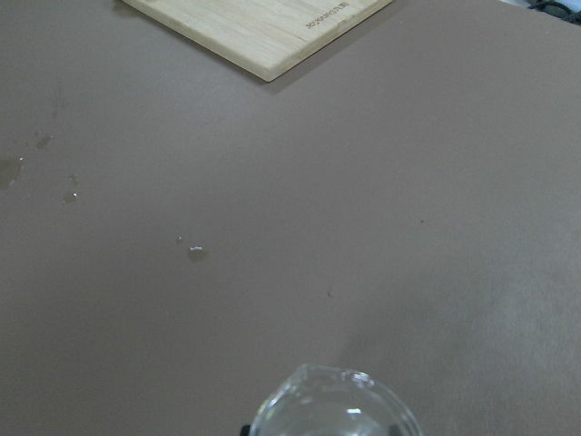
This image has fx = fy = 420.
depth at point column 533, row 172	0.349 meters
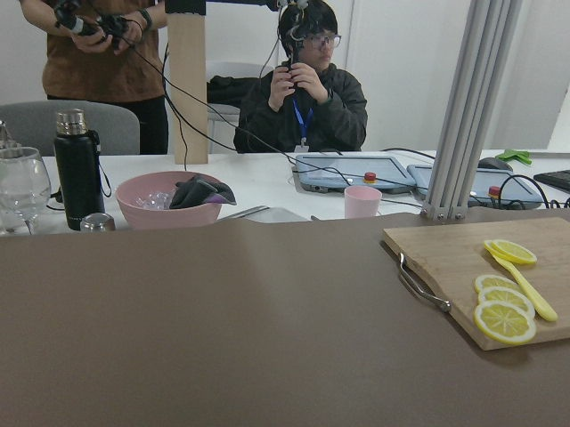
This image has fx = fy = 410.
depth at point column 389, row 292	0.503 meters
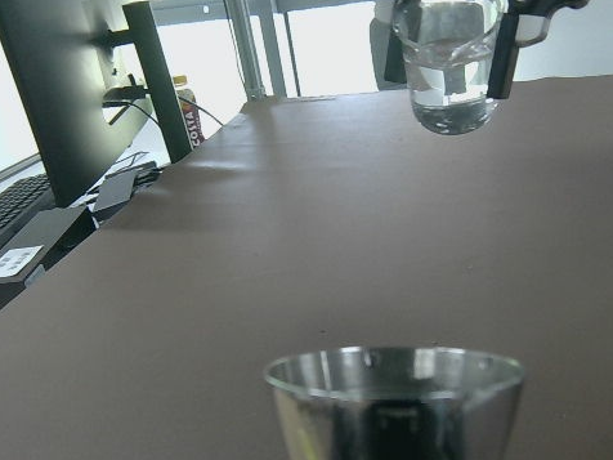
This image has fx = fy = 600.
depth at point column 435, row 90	0.307 meters
